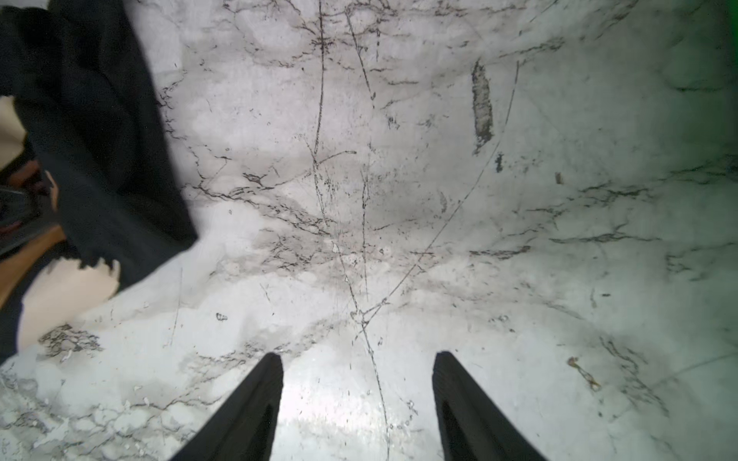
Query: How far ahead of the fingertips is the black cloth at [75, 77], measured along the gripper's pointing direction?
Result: ~13.9 cm.
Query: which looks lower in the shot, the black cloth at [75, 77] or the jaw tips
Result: The jaw tips.
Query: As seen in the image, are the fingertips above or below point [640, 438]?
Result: Above.
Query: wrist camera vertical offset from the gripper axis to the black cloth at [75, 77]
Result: 9.3 cm up.
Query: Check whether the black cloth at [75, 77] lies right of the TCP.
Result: No.
